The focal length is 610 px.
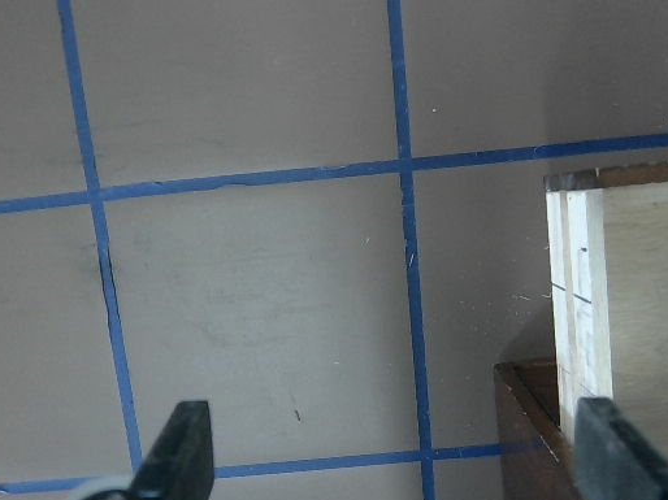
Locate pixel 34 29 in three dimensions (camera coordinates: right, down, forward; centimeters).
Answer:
(-22.1, -16.3, 45.4)

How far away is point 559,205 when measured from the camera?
330 millimetres

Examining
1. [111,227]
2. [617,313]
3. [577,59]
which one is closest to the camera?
[617,313]

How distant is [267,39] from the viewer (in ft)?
1.476

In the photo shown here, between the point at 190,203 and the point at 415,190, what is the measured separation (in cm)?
17.3

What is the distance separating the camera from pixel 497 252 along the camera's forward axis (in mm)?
468

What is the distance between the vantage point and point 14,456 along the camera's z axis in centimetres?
50.7

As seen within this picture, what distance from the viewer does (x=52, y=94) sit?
0.461 m

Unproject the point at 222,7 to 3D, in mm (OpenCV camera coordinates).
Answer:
(-81, -177, 448)

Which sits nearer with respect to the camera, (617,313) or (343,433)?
(617,313)

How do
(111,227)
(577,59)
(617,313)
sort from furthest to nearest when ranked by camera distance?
(111,227) > (577,59) > (617,313)

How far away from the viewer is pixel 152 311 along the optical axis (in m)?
0.484

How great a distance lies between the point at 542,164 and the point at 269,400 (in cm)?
28.3

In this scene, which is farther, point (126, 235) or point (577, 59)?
point (126, 235)

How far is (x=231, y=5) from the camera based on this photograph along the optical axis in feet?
1.467

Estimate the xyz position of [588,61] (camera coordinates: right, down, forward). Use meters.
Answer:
(0.187, -0.139, 0.445)

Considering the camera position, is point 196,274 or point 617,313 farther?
point 196,274

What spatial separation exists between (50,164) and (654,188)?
0.419 m

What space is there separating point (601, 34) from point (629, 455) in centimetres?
40.7

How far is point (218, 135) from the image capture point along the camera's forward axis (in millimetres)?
462

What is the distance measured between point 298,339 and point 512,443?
18.0 cm

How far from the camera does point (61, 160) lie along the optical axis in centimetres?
46.8

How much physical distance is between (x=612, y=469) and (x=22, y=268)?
471 mm
